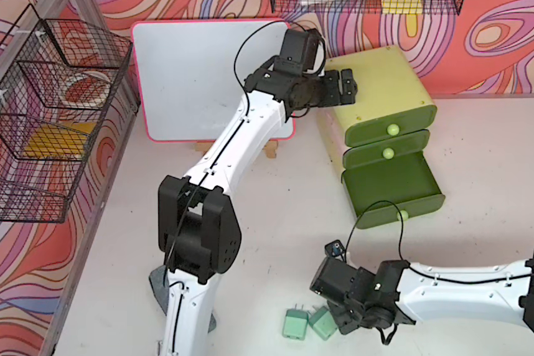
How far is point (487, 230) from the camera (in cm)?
100.1
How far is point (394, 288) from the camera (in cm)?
60.8
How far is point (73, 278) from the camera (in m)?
0.964
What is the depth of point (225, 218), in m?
0.561
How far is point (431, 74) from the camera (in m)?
1.216
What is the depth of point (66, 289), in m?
0.949
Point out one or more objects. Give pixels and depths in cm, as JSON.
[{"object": "green top drawer", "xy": [419, 117], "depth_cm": 92.2}, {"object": "yellow item in left basket", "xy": [50, 140], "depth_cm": 72.9}]
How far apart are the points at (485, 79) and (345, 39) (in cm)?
40.3
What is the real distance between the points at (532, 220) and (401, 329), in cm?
38.5
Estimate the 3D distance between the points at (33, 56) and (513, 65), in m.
1.083
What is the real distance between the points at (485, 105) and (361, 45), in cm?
38.8
